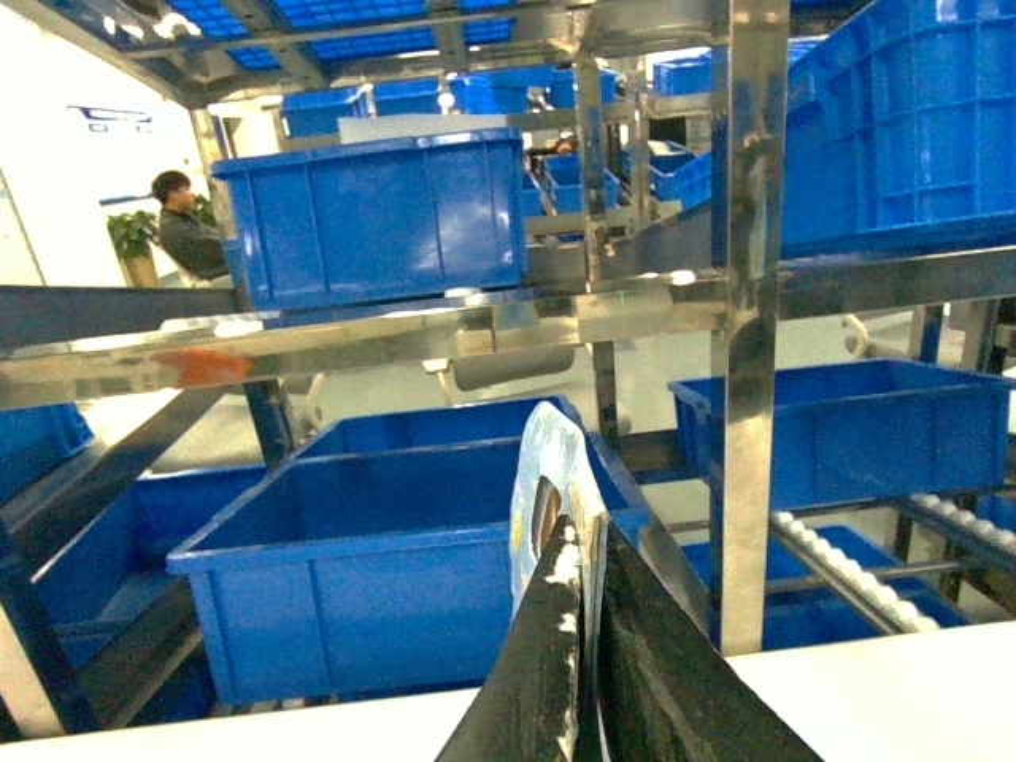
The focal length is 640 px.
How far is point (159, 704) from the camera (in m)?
0.73
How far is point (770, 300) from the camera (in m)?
0.45
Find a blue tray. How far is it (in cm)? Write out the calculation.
Pixel: (400, 218)
Edges: (241, 235), (522, 205)
Size in the image = √((522 − 241)² + (235 − 205)²) = 283 px
Real size ≈ 31.7 cm
Distance from the camera = focal length × real size ÷ size in the image = 640 × 31.7 ÷ 283 = 71.7 cm
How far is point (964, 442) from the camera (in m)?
0.99
